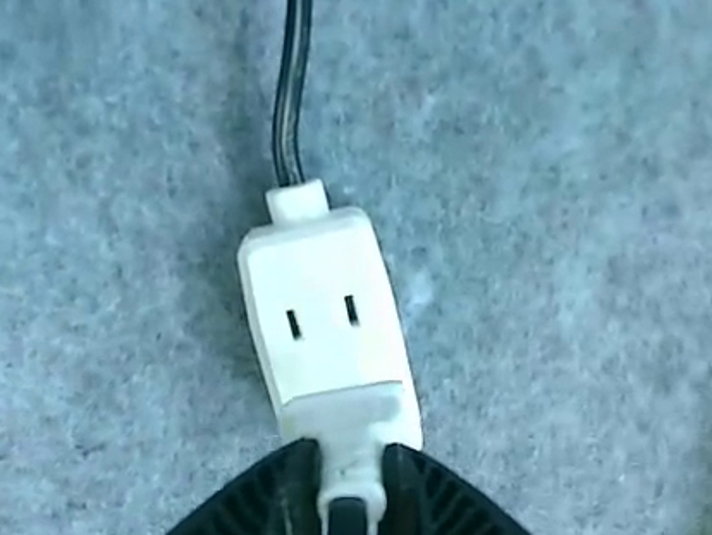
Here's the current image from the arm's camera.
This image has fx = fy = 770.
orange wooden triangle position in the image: not in view
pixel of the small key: no small key visible
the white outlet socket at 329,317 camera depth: 0.16 metres
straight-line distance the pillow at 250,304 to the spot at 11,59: can't see any pillow
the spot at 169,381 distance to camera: 0.18 metres
